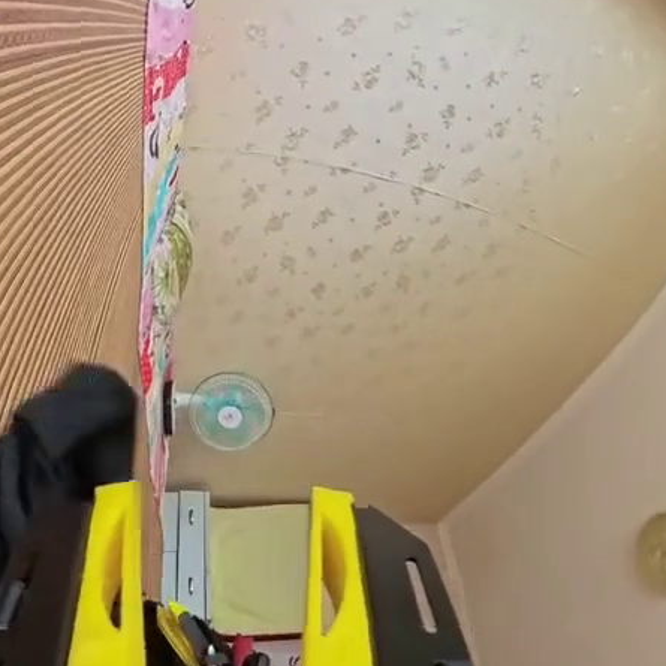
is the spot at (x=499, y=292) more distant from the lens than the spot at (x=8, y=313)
Yep
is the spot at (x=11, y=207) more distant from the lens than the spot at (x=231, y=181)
Nope
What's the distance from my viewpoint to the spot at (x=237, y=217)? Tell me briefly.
1.65 m from the camera.
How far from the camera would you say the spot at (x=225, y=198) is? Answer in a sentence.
I'd say 1.59 m.
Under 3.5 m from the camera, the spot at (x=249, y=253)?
Yep
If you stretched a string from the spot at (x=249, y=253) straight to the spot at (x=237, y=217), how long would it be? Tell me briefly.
0.16 m
